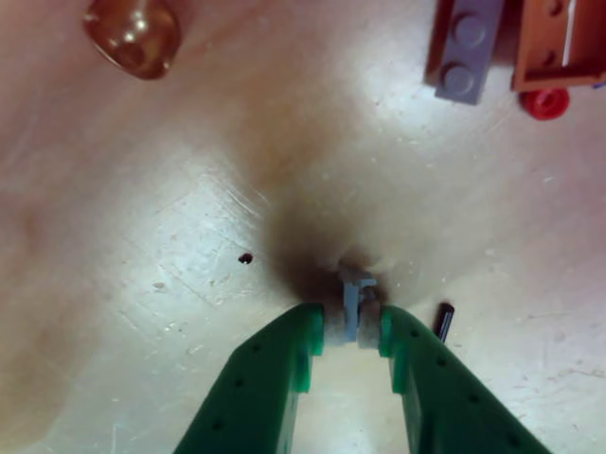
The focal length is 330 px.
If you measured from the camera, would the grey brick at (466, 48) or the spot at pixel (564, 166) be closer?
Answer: grey brick at (466, 48)
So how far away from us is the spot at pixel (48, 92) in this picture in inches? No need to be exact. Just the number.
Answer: 4
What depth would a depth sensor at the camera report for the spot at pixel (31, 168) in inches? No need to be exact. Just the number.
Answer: 5
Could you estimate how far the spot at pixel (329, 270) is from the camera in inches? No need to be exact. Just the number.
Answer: 5
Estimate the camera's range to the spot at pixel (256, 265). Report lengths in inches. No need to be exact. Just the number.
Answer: 5
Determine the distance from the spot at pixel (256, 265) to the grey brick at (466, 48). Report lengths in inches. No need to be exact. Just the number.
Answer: 4
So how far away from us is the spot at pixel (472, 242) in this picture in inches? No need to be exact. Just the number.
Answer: 5
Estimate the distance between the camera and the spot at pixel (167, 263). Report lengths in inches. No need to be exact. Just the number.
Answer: 5
